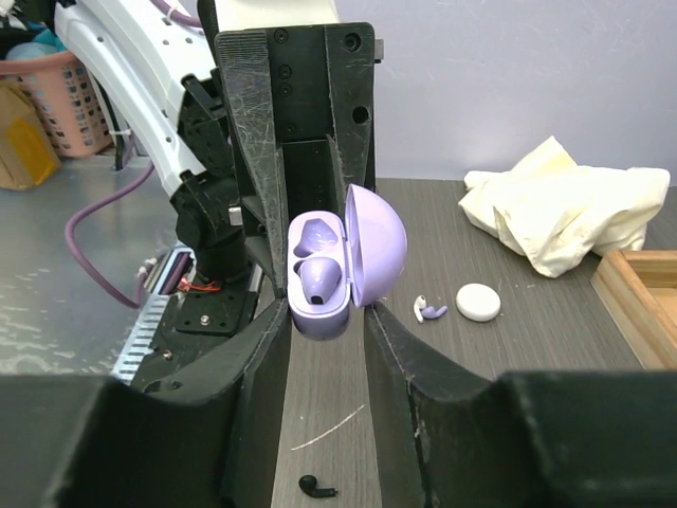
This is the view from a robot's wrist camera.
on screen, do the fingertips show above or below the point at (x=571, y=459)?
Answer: above
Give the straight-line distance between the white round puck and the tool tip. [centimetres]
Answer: 36.2 cm
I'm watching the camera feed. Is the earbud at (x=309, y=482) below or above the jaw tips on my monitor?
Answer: below
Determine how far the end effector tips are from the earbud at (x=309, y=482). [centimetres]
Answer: 25.2 cm
